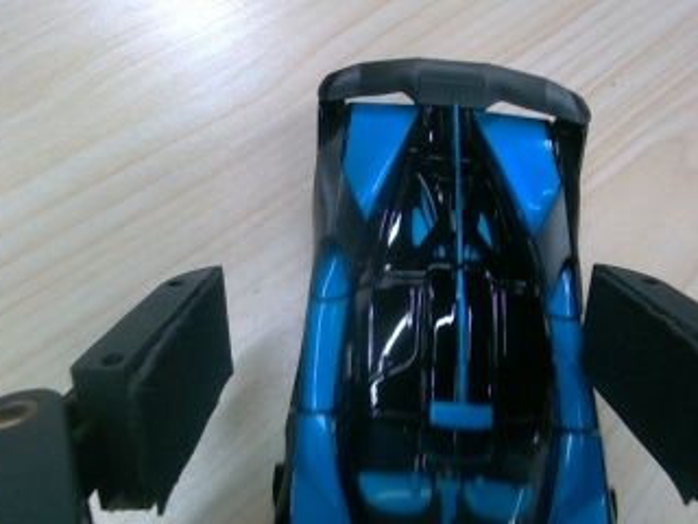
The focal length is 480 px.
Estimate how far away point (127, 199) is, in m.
0.139
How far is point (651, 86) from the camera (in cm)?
16.8
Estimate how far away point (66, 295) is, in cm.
12.6
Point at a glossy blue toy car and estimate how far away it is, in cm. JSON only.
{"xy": [441, 426], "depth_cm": 9.3}
